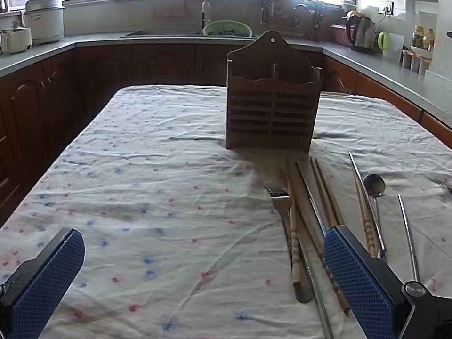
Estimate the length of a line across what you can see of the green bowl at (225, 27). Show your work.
Real size ≈ 30.2 cm
Opposite edges: (203, 27), (251, 29)
Size in pixels = √((251 - 203)² + (29 - 27)²) = 48 px
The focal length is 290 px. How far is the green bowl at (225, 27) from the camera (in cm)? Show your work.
Depth = focal length · real size / size in pixels = 290 · 30.2 / 48 = 182.5 cm
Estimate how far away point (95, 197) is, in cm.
33.9
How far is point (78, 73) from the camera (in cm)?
159.6
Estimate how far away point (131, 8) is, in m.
1.943
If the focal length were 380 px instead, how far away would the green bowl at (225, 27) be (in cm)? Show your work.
Depth = focal length · real size / size in pixels = 380 · 30.2 / 48 = 239.1 cm
